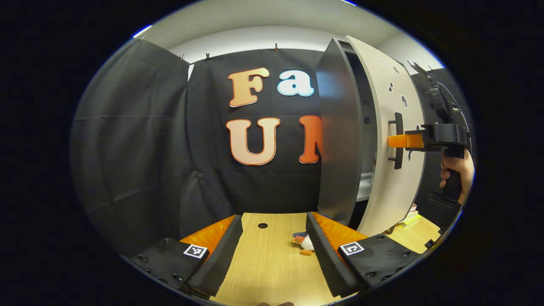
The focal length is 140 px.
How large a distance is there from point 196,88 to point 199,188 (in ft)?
2.584

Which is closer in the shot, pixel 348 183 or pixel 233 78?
pixel 348 183

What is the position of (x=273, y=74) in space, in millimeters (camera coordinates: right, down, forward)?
(-10, -613, 773)

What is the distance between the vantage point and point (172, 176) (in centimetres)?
62.9

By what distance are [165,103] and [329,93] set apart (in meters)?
0.878

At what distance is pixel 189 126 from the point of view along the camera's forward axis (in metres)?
0.751

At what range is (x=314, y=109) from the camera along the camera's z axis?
0.777 m

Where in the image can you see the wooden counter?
[263, 263]

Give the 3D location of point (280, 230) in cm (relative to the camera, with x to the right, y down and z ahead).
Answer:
(3.2, 47.7, 65.7)

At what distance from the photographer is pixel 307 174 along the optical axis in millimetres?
824

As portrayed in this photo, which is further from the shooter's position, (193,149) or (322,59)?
(193,149)

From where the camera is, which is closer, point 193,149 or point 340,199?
point 340,199

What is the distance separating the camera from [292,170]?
0.825 meters

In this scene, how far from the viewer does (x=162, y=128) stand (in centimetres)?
56.9

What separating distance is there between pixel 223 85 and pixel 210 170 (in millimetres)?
658

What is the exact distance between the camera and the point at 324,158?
2.041 ft

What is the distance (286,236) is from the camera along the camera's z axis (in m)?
0.603

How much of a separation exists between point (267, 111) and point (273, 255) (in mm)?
869
